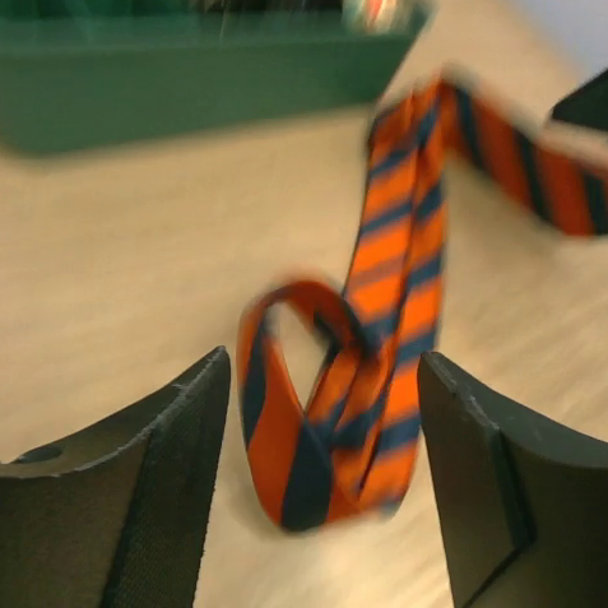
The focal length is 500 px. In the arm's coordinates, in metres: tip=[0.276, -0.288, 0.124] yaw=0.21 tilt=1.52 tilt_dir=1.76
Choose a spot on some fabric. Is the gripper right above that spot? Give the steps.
Fabric: at (306, 462)
Where the gripper would land: (278, 440)
Gap right in the image ≈ 0.012 m
Gap up in the image ≈ -0.008 m
Image right, in the arm's axes = (cos(yaw), sin(yaw)) = (cos(0.21), sin(0.21)) = (0.978, 0.208)
Image up, in the arm's axes = (-sin(yaw), cos(yaw)) = (-0.208, 0.978)
Move = gap right · image right + gap up · image up = 0.012 · (0.978, 0.208) + (-0.008) · (-0.208, 0.978) = (0.013, -0.005) m
New position = tip + move = (0.276, -0.288) + (0.013, -0.005) = (0.289, -0.293) m
Length of the move = √(0.013² + (-0.005)²) = 0.014 m
Lined up (within 0.02 m)? 0.014 < 0.02, so yes
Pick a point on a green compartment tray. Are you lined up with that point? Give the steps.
Green compartment tray: at (72, 73)
Where the gripper would land: (278, 440)
Gap right in the image ≈ -0.117 m
Gap up in the image ≈ 0.155 m
Image right, in the arm's axes = (cos(yaw), sin(yaw)) = (cos(0.21), sin(0.21)) = (0.978, 0.208)
Image up, in the arm's axes = (-sin(yaw), cos(yaw)) = (-0.208, 0.978)
Move = gap right · image right + gap up · image up = -0.117 · (0.978, 0.208) + 0.155 · (-0.208, 0.978) = (-0.147, 0.127) m
New position = tip + move = (0.276, -0.288) + (-0.147, 0.127) = (0.129, -0.161) m
Length of the move = √((-0.147)² + 0.127²) = 0.194 m
Lined up (within 0.02 m)? 0.194 ≥ 0.02, so no
